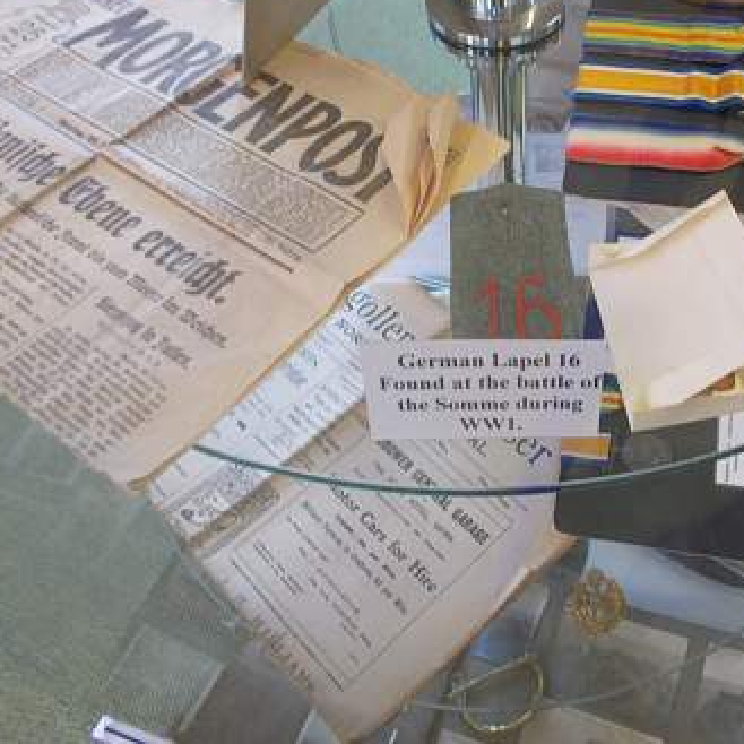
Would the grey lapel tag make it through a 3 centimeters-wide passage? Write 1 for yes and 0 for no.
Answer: 0
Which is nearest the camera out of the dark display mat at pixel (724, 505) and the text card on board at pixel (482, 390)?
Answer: text card on board
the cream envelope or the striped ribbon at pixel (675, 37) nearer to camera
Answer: cream envelope
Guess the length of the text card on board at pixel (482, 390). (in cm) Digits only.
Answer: 10.5
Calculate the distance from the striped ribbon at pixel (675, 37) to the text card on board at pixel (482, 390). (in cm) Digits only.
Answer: 24.9
